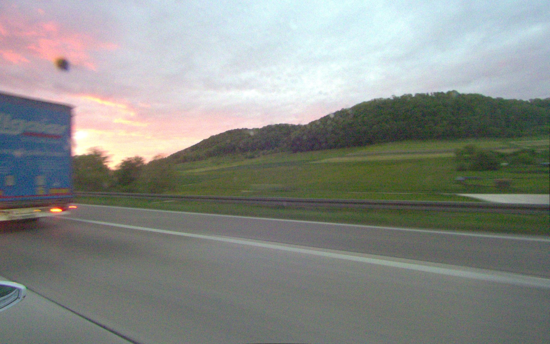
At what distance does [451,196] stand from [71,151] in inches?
2590

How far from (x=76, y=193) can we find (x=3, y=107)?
112 inches

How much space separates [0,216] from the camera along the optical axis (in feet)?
24.8

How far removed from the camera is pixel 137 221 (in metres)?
10.1

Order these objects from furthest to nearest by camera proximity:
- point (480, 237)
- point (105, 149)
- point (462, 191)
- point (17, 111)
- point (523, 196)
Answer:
point (462, 191) > point (523, 196) > point (105, 149) > point (17, 111) > point (480, 237)

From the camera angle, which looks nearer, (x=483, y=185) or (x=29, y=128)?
(x=29, y=128)

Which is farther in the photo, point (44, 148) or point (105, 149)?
point (105, 149)

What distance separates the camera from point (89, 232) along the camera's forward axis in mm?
8241

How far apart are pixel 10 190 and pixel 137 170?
2962 inches

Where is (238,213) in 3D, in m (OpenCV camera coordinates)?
(-1.61, 1.52, 12.36)

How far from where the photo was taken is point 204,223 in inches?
374

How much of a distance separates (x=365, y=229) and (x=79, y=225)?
365 inches

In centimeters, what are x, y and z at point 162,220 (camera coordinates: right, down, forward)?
(-410, 152, 1020)

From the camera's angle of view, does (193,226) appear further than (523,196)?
No

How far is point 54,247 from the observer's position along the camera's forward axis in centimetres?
623

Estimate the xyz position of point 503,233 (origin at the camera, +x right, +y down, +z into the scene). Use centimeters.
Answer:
(626, 148, 772)

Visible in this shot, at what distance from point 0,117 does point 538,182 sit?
311 feet

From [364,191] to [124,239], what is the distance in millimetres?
75581

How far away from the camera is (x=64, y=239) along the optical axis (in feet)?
23.4

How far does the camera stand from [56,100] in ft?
27.7

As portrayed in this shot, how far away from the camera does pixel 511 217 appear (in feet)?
28.1

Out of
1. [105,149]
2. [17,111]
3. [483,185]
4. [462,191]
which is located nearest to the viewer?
[17,111]

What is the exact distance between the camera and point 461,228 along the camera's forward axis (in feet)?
27.4
